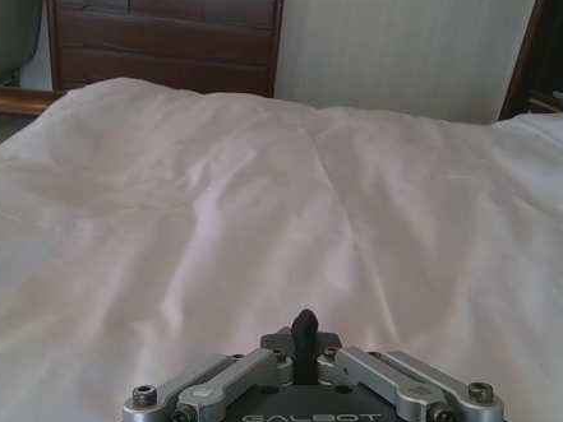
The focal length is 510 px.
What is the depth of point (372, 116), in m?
1.163
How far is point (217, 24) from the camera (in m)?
2.501
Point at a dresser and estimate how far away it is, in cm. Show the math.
Position in the image: (166, 36)
Edge pixels: (47, 23), (279, 30)
Span in the image = √((279 − 47)² + (30 − 23)²) = 232 px
Real span ≈ 114.5 cm
Distance from the camera = focal length × real span / span in the image = 510 × 114.5 / 232 = 251.7 cm
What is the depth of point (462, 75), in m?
3.208
